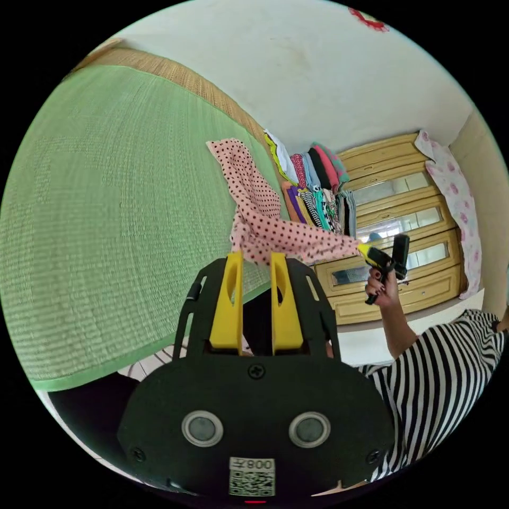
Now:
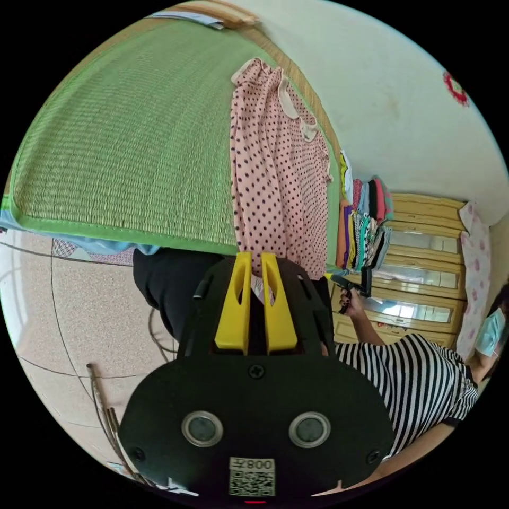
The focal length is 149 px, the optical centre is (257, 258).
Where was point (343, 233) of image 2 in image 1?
[296, 218]
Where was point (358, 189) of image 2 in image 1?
[299, 163]
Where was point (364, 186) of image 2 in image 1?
[305, 158]
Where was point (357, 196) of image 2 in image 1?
[301, 172]
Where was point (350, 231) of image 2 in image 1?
[305, 214]
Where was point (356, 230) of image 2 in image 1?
[311, 210]
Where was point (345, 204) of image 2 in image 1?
[288, 185]
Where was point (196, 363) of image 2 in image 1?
on the gripper
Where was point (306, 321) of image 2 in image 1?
on the gripper
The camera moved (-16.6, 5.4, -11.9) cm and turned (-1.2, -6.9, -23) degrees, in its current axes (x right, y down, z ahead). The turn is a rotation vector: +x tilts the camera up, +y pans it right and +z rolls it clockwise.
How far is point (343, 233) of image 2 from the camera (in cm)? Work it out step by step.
In image 1: (296, 218)
Lens distortion: too large to triangulate
Depth by eye ≈ 76.6 cm
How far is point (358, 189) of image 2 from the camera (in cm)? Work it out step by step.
In image 1: (299, 163)
Lens distortion: too large to triangulate
Depth by eye ≈ 99.2 cm
